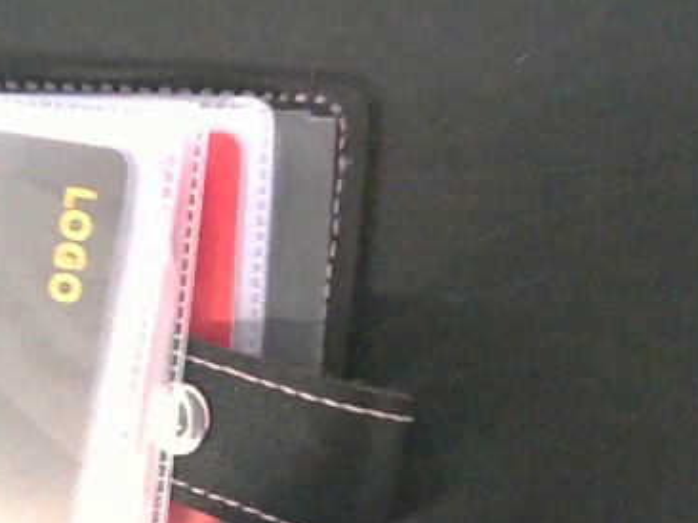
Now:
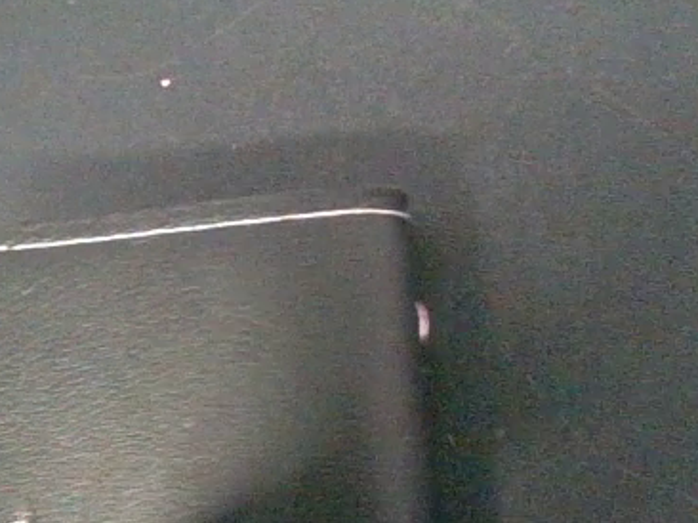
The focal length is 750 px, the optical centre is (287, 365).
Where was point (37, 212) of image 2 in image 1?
out of view
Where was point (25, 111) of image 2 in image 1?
out of view
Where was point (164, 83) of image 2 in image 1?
out of view
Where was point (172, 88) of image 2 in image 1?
out of view
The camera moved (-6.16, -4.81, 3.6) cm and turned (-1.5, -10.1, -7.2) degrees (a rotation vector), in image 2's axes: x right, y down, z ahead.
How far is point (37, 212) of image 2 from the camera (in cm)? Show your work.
Match in image 1: out of view, so can't triangulate
Depth by eye ≈ 12.0 cm
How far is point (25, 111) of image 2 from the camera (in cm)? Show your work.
Match in image 1: out of view, so can't triangulate
Depth by eye ≈ 12.1 cm
